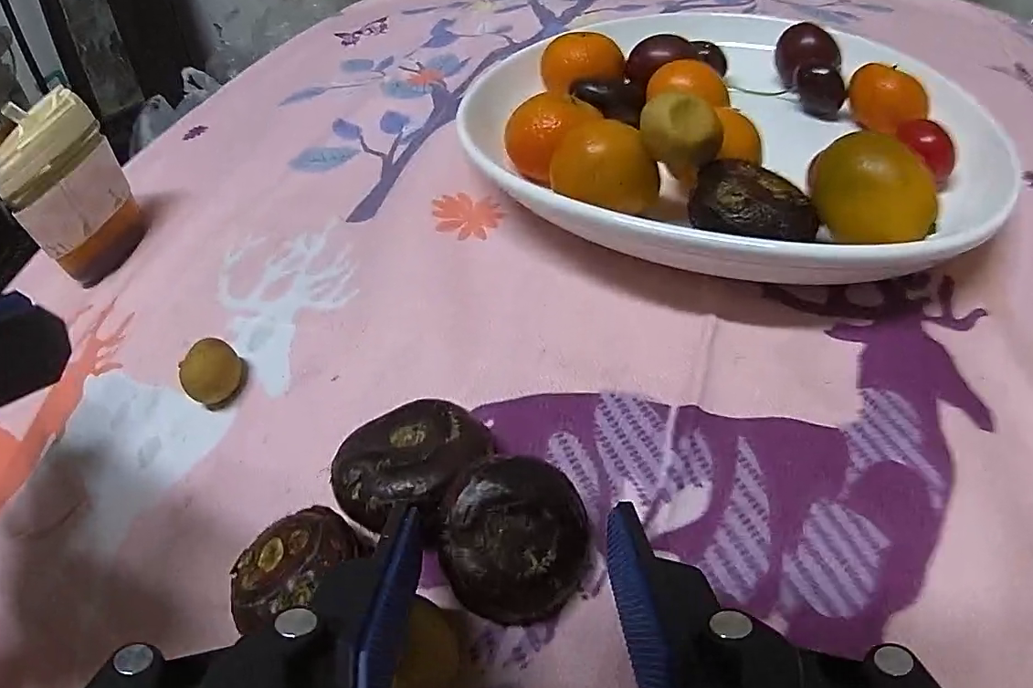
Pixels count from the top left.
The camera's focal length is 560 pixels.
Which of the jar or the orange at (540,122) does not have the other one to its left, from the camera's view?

the jar

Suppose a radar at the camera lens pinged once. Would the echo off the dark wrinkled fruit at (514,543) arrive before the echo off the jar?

yes

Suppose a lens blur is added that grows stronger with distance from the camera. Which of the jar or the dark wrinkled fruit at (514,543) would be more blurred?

the jar

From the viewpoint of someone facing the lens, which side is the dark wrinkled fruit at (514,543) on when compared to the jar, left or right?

left

